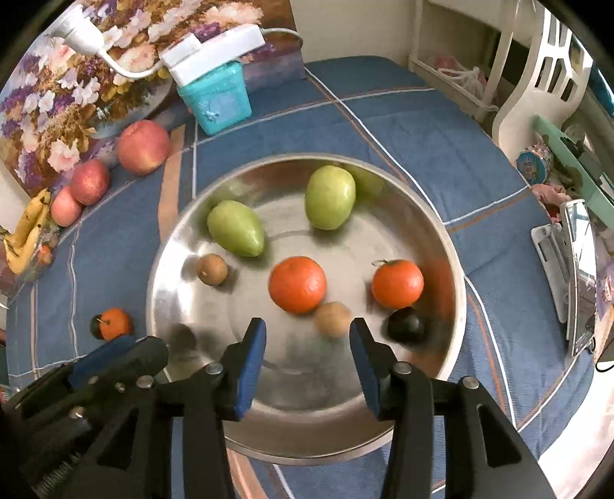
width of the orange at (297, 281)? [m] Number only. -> 0.036
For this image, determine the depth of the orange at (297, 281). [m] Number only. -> 0.142
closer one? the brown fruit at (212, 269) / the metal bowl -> metal bowl
